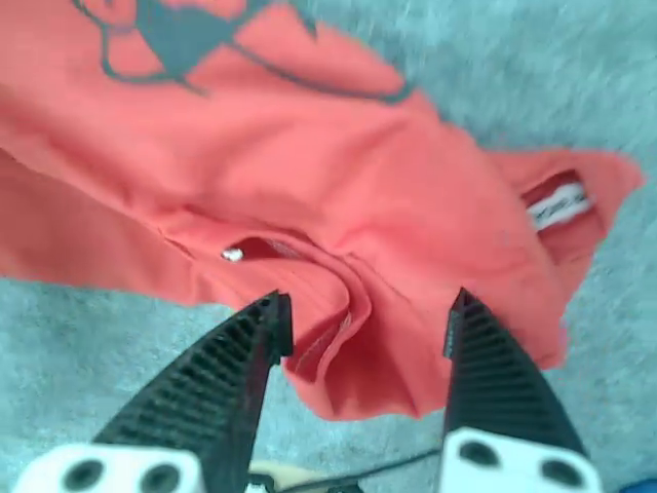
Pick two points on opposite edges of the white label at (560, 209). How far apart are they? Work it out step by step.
Actual span ≈ 1.2 cm
Endpoints: (552, 193), (566, 221)
Apparent span = √((566 − 552)² + (221 − 193)²) = 31 px
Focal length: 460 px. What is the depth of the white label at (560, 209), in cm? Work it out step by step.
Depth = focal length × actual span / apparent span = 460 × 1.2 / 31 = 17.8 cm
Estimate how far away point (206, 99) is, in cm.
17.1
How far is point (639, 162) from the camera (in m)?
0.18
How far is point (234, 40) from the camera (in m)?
0.17
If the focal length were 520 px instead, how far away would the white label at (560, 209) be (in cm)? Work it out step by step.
Depth = focal length × actual span / apparent span = 520 × 1.2 / 31 = 20.1 cm
